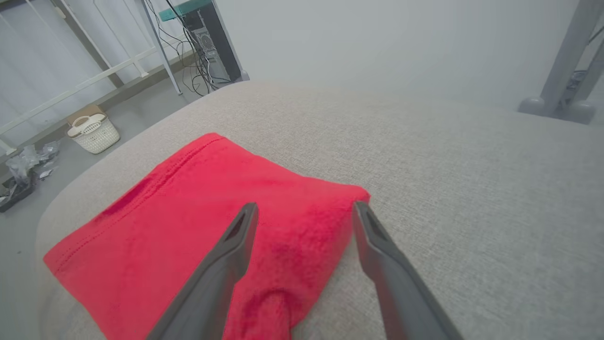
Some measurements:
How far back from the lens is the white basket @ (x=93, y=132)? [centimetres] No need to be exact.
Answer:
109 cm
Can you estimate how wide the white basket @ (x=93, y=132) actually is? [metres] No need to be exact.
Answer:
0.18 m
